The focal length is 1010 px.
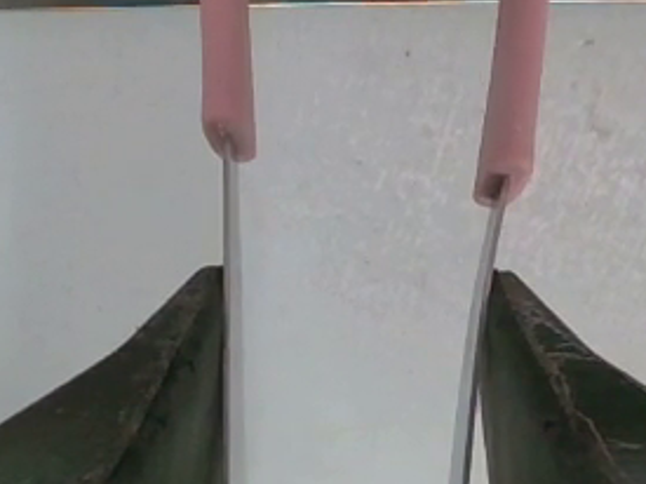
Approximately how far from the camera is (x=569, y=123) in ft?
0.957

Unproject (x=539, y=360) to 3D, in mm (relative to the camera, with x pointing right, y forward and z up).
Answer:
(22, 102, -12)

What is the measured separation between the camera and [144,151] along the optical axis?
0.972ft

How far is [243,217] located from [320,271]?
3.2cm

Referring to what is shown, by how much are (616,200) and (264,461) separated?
159mm

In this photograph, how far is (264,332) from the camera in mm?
337

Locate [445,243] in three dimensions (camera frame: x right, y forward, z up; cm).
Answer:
(3.9, 31.7, 0.0)

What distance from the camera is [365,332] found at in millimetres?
338

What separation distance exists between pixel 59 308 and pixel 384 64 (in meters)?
0.134

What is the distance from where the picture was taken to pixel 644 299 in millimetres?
331

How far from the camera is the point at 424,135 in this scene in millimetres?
294

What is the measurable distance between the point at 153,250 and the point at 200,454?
0.714ft

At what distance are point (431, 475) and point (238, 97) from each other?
0.839 ft

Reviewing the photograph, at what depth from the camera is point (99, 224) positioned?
312 mm

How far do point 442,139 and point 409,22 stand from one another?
0.039m

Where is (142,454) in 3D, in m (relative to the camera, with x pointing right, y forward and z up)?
(-0.014, 0.082, -0.017)

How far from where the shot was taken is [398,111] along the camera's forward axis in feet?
0.947

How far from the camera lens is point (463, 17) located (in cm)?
27.2
